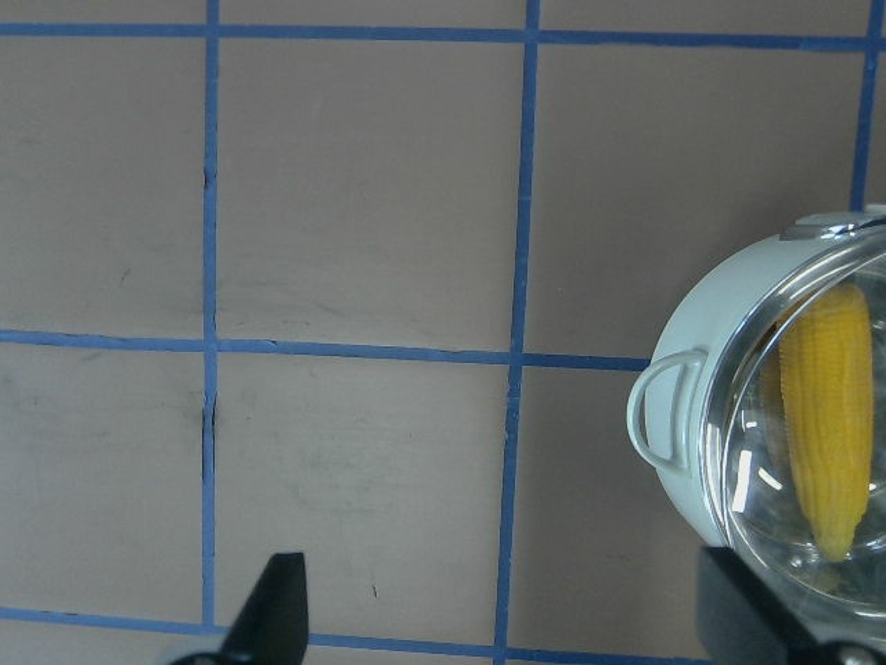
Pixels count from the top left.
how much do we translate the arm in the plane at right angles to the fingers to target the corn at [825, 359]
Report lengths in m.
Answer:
Needs 0.216 m right and 0.019 m up to point at the corn at [825, 359].
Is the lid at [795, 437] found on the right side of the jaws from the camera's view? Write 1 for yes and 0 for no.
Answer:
1
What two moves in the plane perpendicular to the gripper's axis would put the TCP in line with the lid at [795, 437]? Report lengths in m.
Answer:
The alignment correction needed for the lid at [795, 437] in gripper coordinates is 0.211 m right and 0.034 m down.
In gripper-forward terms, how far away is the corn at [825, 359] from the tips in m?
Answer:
0.227 m.
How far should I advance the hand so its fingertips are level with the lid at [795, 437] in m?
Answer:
Something like 0.246 m.
